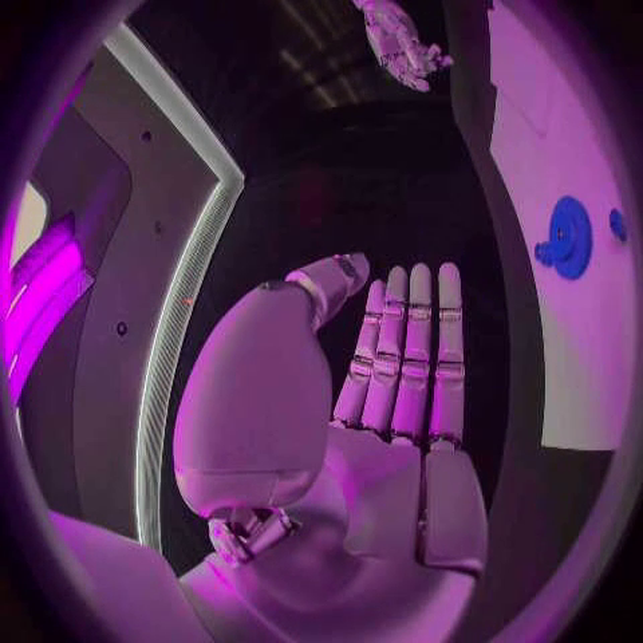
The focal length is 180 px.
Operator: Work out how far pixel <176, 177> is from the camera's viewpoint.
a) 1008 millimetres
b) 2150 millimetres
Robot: a
